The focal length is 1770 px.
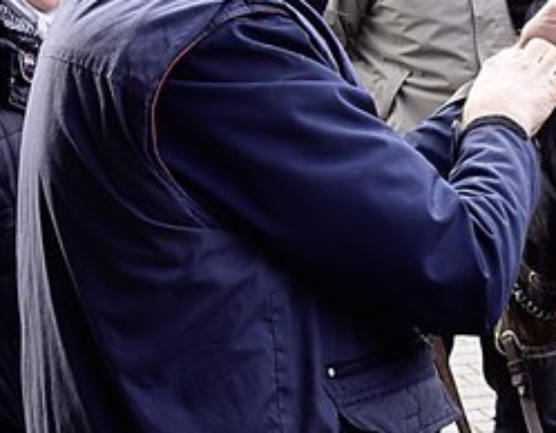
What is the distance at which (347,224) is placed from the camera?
75.0 inches

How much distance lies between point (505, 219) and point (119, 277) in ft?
1.45

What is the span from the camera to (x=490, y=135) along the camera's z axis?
2133 mm

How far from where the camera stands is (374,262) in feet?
6.29

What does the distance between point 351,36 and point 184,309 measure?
3.11 metres

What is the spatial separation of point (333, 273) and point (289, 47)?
26cm

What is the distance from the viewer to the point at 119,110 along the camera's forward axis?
6.36 ft

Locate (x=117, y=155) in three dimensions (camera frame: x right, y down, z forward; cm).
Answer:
(-18, -7, 195)

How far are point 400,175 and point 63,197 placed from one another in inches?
15.2

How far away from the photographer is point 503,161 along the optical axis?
6.85 feet

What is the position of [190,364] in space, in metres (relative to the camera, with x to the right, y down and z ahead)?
(-0.10, 0.16, 1.96)

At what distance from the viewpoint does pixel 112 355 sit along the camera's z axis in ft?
6.54

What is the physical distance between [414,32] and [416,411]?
112 inches

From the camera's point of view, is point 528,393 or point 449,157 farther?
point 528,393

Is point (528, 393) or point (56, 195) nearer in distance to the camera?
point (56, 195)

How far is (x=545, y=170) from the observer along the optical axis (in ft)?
11.9

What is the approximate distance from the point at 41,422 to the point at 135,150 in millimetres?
433

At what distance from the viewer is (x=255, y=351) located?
76.7 inches

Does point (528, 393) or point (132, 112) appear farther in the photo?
point (528, 393)

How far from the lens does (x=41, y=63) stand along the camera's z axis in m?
2.16

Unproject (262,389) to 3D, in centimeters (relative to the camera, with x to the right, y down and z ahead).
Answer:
(-2, 19, 195)
